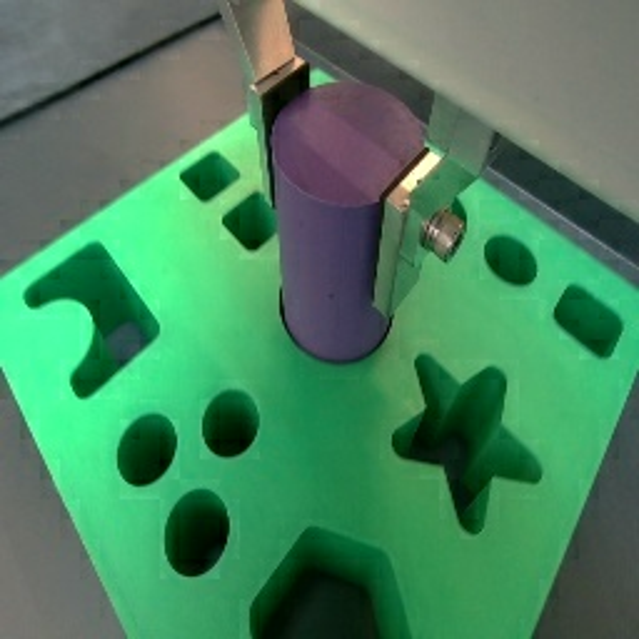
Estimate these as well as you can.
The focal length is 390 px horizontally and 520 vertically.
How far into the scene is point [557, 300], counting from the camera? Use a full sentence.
In this image, the depth of point [557, 300] is roughly 17.4 centimeters.
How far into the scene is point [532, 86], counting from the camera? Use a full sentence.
In this image, the depth of point [532, 86] is roughly 6.8 centimeters.
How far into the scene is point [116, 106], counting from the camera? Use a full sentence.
In this image, the depth of point [116, 106] is roughly 33.3 centimeters.
